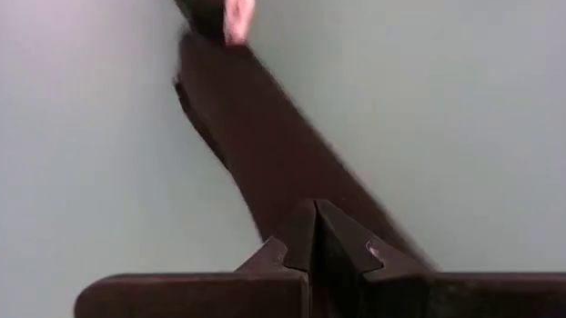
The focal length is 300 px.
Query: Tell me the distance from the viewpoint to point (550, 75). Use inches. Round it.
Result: 8 in
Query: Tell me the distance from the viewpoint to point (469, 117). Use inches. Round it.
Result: 8 in
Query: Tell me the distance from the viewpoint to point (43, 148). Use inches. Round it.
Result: 10 in
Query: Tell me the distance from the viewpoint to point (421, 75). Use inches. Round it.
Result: 9 in
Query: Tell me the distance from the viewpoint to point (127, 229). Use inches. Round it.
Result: 9 in
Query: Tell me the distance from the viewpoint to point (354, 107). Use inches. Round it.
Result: 9 in
